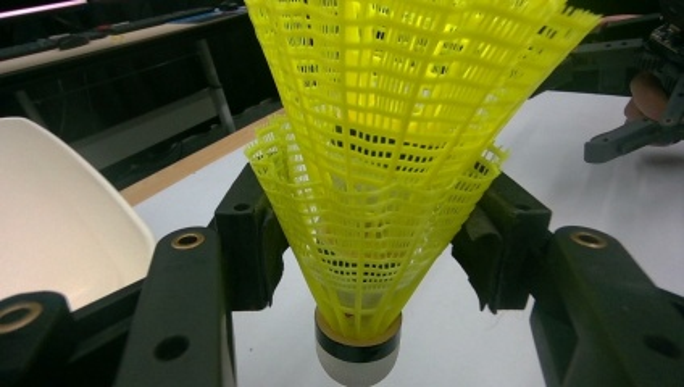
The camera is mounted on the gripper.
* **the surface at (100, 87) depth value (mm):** 1526
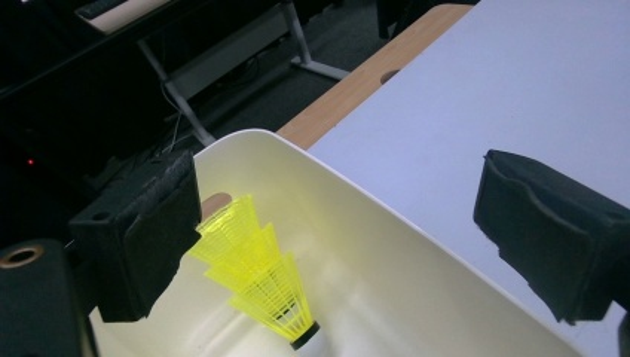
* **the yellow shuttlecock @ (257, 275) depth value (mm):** 241
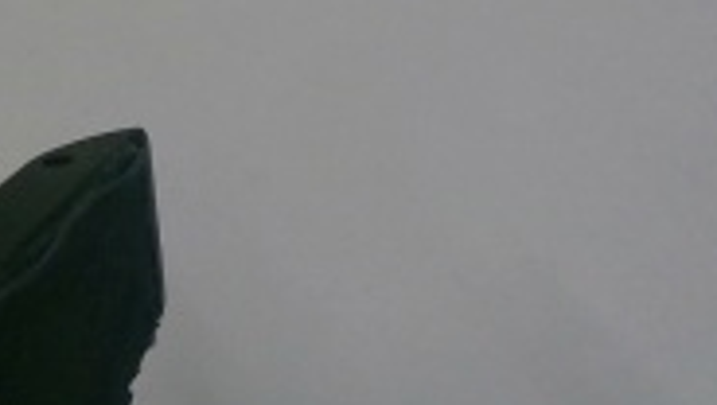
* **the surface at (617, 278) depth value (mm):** 197
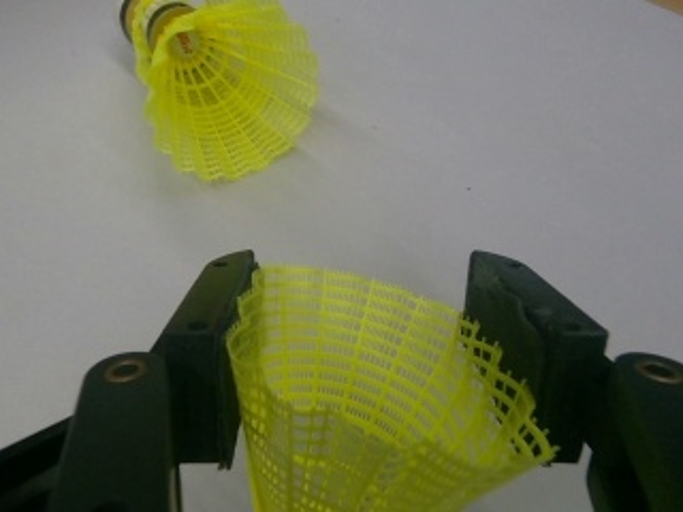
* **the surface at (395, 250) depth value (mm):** 172
